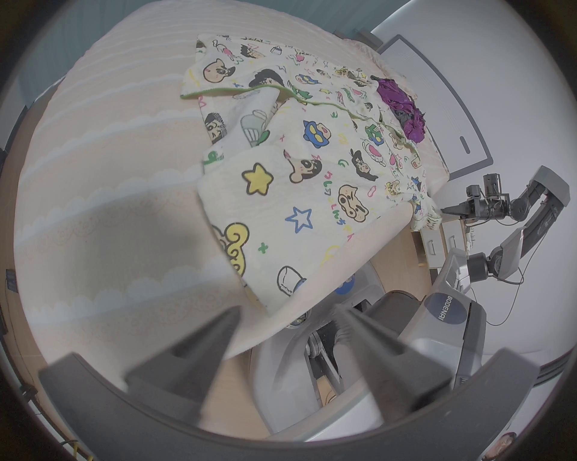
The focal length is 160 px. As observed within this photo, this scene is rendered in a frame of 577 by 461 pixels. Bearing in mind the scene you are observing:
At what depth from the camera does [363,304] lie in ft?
1.271

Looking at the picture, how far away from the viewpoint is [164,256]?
0.087 m

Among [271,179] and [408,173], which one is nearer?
[271,179]

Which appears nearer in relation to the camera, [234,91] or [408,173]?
[234,91]

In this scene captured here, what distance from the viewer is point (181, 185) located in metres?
0.100

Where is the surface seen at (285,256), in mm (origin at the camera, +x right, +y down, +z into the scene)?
(-1, 21, 122)

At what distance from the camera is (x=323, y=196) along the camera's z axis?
0.148m

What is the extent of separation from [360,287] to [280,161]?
0.412m

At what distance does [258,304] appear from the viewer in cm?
10.9

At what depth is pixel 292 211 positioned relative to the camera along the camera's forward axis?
13.0cm

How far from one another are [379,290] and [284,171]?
1.591 feet

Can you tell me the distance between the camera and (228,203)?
0.108m

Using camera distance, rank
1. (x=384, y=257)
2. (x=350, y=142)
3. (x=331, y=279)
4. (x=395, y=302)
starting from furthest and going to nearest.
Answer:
(x=384, y=257), (x=395, y=302), (x=350, y=142), (x=331, y=279)

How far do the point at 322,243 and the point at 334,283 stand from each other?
0.046m

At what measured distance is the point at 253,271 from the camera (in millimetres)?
108

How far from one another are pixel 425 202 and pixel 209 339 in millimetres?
462

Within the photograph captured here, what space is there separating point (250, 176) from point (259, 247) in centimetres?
5.5

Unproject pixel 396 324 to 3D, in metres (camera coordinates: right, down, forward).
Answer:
(0.187, 0.163, 0.207)

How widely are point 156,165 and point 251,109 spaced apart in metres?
0.101

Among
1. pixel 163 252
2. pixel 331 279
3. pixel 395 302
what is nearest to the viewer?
pixel 163 252

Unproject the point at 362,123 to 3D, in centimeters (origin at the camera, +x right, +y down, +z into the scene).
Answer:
(14.5, -20.6, 24.7)

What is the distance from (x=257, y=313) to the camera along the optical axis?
0.355 feet

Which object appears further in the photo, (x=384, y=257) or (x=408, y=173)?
(x=384, y=257)
